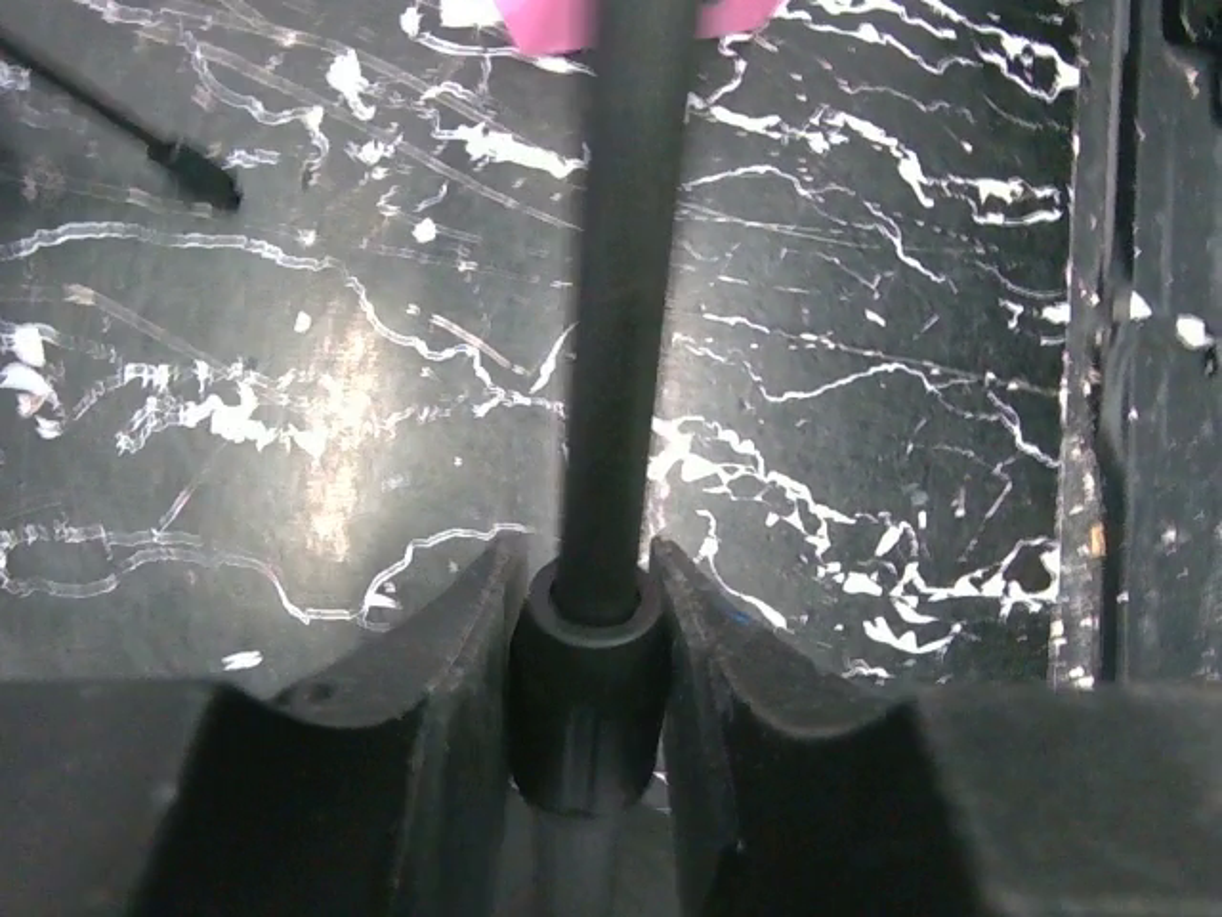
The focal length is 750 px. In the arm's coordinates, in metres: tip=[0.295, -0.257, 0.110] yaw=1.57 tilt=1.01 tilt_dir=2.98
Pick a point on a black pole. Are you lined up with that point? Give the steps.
Black pole: at (621, 287)
Spot straight below the gripper: (516, 552)
Offset right in the image ≈ -0.012 m (measured in the arm's xy plane; from this camera angle, the point appears right of the landing spot)
Offset up in the image ≈ 0.032 m
Image right, in the arm's axes = (cos(yaw), sin(yaw)) = (cos(1.57), sin(1.57)) = (0.001, 1.000)
Image up, in the arm's axes = (-sin(yaw), cos(yaw)) = (-1.000, 0.001)
Move = offset right · image right + offset up · image up = -0.012 · (0.001, 1.000) + 0.032 · (-1.000, 0.001) = (-0.032, -0.012) m
Goal = tip + move = (0.295, -0.257) + (-0.032, -0.012) = (0.263, -0.269) m
Length of the move = √((-0.032)² + (-0.012)²) = 0.034 m
Lined up (within 0.02 m)? 0.034 ≥ 0.02, so no
